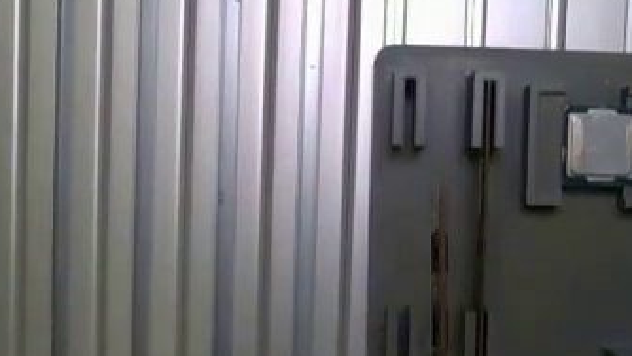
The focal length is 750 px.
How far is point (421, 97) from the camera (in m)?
0.333
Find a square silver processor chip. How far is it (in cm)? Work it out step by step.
Position in the image: (600, 135)
Endpoints: (599, 183), (603, 109)
Size in pixels = sqrt((603 - 599)^2 + (183 - 109)^2) = 74 px
Physical size ≈ 3.4 cm
Depth = focal length * physical size / size in pixels = 750 * 3.4 / 74 = 34.5 cm
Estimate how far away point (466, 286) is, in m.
0.359
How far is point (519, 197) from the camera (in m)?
0.358
